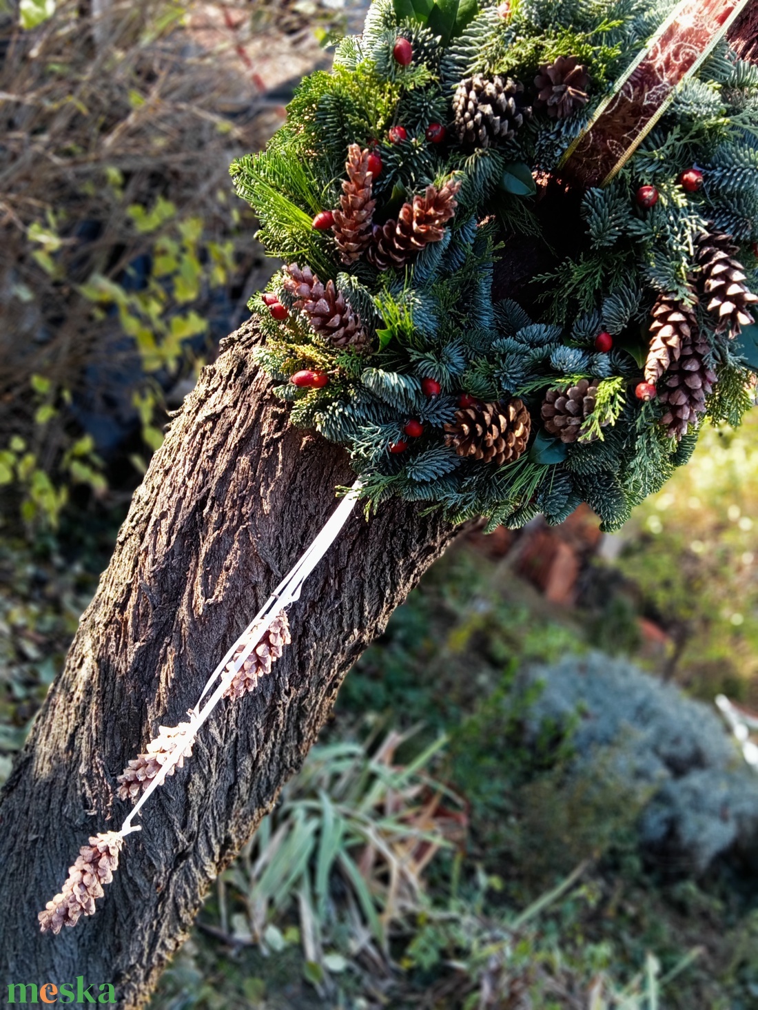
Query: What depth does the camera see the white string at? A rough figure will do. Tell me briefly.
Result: About 69cm from the camera.
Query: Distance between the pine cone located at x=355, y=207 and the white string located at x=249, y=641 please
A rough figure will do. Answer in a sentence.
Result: I'd say 28cm.
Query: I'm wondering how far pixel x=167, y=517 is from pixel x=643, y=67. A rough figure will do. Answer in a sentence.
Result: They're about 41cm apart.
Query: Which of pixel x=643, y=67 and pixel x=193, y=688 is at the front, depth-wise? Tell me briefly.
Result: Looks like pixel x=643, y=67.
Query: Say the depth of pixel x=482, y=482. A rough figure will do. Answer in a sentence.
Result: That's 68cm.
